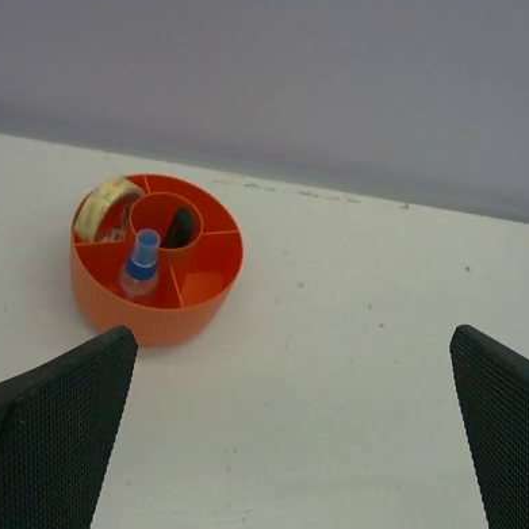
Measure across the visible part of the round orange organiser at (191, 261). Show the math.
Real size ≈ 15.6 cm
Edges: (72, 228), (229, 288)
Apparent size = sqrt((229 - 72)^2 + (288 - 228)^2) = 168 px
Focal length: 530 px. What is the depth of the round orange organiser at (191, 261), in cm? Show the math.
Depth = focal length * real size / apparent size = 530 * 15.6 / 168 = 49.2 cm
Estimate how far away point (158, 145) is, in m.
0.66
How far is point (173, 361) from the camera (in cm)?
50.5
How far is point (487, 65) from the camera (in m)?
0.62
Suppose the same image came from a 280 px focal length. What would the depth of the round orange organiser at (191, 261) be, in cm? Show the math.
Depth = focal length * real size / apparent size = 280 * 15.6 / 168 = 26.0 cm
